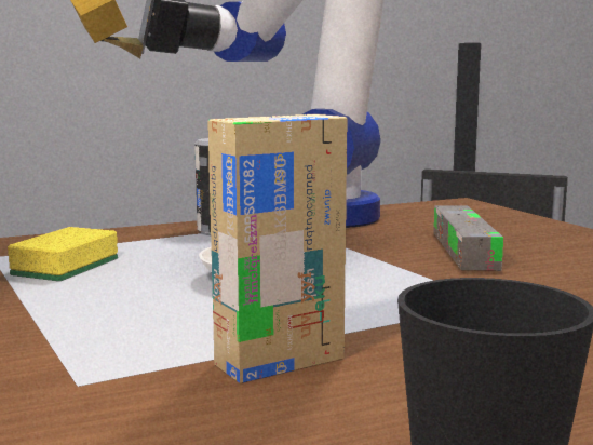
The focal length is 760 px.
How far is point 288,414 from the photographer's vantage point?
0.473m

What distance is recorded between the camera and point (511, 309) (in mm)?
372

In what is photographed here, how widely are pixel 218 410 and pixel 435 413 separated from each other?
0.193 meters

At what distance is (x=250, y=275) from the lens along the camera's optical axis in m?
0.508

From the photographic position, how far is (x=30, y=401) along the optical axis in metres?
0.489

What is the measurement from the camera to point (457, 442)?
0.318 meters

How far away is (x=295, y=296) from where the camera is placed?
1.740ft

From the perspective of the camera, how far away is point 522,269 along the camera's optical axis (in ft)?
2.675

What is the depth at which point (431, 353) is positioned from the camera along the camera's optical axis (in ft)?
1.034

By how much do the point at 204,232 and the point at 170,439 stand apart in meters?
0.549

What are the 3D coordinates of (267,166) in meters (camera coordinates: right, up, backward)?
(-0.019, 0.037, -0.500)

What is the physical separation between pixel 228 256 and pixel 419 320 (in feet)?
0.717

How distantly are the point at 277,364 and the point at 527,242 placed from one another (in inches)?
20.11

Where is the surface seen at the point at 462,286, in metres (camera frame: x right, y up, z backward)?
(0.082, -0.032, -0.375)

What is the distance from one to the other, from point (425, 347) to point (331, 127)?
0.781 feet

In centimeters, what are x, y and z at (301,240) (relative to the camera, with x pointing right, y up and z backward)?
(0.4, -1.2, -52.5)

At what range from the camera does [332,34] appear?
0.997 metres

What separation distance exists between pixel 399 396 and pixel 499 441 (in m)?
0.191
